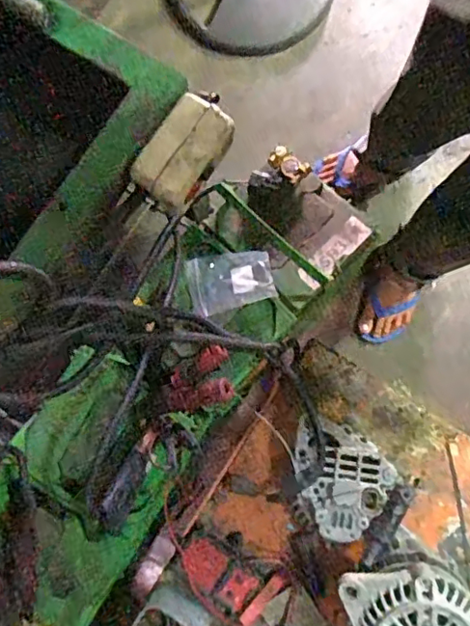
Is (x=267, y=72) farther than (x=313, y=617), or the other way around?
(x=267, y=72)

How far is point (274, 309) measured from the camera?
641 millimetres

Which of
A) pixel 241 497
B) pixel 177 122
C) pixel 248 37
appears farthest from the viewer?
pixel 248 37

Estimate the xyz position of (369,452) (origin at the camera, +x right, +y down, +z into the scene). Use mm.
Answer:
(165, 171, 701)

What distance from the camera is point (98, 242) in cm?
61.6

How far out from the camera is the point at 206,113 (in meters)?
0.517

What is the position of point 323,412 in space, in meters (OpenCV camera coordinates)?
(0.120, 0.132, 0.764)

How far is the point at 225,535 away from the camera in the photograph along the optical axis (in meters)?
0.726

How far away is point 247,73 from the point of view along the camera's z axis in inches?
53.66

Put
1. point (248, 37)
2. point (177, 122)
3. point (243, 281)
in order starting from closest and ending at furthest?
point (177, 122) < point (243, 281) < point (248, 37)

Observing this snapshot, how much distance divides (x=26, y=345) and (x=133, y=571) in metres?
0.298

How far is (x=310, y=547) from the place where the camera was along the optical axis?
0.731m

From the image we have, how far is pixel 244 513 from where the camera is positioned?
733 mm

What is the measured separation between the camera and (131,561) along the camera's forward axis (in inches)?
26.72

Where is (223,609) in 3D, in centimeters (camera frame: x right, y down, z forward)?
(-1.4, 35.9, 70.5)

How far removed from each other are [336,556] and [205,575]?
6.54 inches

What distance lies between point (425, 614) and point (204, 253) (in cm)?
44.5

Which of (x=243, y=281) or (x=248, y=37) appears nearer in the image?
(x=243, y=281)

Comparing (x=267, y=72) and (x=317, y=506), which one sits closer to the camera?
(x=317, y=506)

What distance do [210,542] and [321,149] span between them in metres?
0.967

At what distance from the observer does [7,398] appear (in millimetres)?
623

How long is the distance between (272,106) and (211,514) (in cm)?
100.5

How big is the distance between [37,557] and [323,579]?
0.347 metres
